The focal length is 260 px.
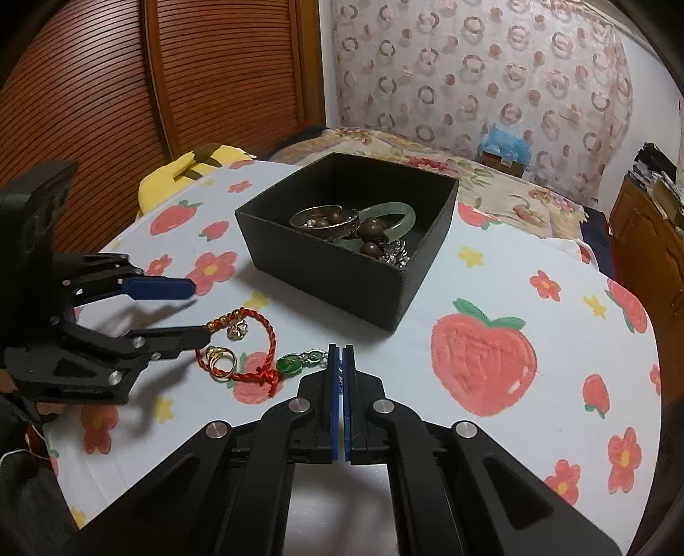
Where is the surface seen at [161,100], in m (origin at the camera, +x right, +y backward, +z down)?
(-0.581, -0.536, -0.611)

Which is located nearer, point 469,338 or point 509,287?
point 469,338

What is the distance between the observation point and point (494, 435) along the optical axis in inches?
4.46

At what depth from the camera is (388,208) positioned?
0.227 meters

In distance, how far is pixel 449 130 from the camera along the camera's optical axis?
5.193ft

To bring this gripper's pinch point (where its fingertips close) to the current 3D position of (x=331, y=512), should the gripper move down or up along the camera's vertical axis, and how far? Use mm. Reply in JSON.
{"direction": "down", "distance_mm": 74}

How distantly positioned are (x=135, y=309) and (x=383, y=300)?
0.222 metres

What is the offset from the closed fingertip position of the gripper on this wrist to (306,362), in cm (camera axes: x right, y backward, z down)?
(-2.2, -2.4, 0.8)

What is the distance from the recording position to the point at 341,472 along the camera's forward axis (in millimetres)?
110

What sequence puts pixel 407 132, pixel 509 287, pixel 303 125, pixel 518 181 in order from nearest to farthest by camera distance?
1. pixel 509 287
2. pixel 518 181
3. pixel 303 125
4. pixel 407 132

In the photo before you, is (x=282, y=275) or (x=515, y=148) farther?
(x=515, y=148)

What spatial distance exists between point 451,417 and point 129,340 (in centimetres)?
18.2

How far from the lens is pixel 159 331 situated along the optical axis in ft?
0.412

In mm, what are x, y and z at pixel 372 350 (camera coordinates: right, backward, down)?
(20, -158, 38)

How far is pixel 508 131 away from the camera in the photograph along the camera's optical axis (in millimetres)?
1327

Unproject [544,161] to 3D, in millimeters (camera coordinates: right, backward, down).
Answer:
(1444, -1279, -900)

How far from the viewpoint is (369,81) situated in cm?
159.6

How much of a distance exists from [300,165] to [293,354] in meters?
0.910

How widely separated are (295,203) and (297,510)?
22.7cm

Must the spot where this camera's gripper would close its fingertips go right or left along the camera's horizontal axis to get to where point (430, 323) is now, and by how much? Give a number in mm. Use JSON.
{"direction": "right", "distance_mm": 59}

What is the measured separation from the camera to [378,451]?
0.067m

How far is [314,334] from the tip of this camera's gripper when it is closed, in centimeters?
4.4

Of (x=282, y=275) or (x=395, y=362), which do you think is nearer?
(x=395, y=362)

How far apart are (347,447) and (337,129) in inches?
58.32

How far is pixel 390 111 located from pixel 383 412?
2206mm

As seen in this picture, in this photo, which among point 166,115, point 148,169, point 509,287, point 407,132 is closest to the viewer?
point 509,287

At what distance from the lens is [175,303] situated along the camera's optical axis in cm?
19.3
